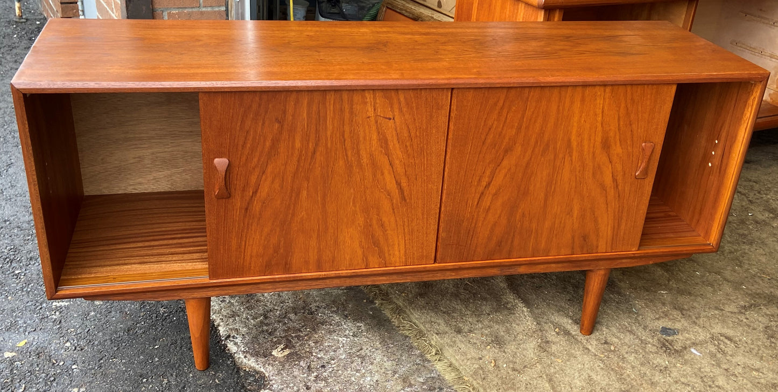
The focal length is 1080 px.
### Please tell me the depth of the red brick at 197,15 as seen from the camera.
About 338 cm

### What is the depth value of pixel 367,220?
About 245 cm

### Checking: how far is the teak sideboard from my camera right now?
About 237 cm

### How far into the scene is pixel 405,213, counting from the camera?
About 246 cm

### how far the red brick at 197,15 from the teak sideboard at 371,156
About 125 cm

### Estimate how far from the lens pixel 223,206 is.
About 234 cm

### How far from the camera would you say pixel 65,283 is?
About 237 cm

